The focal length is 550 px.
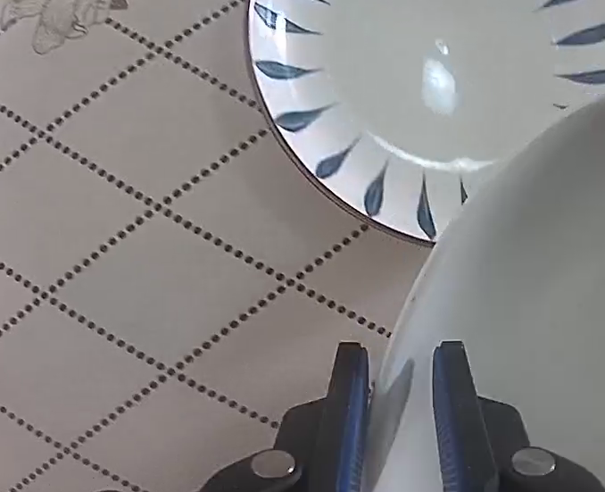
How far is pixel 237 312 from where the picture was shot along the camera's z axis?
22.3 centimetres

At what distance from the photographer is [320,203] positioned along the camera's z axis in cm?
22.7

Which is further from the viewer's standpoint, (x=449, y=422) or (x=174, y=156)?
(x=174, y=156)

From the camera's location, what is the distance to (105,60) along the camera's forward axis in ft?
0.713

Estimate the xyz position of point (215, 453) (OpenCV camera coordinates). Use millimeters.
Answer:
(-39, 88, 220)

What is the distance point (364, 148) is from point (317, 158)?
0.098 feet

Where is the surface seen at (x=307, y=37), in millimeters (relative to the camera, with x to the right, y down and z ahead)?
(0, -88, 220)

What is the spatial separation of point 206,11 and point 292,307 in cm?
13.3

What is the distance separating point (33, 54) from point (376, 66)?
0.509 ft

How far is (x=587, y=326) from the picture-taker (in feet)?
0.476

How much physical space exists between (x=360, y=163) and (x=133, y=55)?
109 millimetres

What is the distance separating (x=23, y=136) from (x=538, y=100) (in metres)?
0.238

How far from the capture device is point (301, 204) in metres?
0.226

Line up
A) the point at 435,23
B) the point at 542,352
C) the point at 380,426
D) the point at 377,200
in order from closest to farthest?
the point at 380,426
the point at 542,352
the point at 377,200
the point at 435,23

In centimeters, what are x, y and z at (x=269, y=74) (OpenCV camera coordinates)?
(-1.4, -6.6, 20.4)

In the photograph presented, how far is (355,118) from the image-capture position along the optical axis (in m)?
0.227

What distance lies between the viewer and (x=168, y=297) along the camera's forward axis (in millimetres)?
220

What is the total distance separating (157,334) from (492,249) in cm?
14.4

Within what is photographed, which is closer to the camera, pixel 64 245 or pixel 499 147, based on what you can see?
pixel 64 245

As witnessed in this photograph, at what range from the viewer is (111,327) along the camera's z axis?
217 mm

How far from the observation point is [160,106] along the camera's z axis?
0.220 meters

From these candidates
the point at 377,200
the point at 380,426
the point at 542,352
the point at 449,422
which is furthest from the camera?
the point at 377,200

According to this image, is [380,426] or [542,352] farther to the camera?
[542,352]
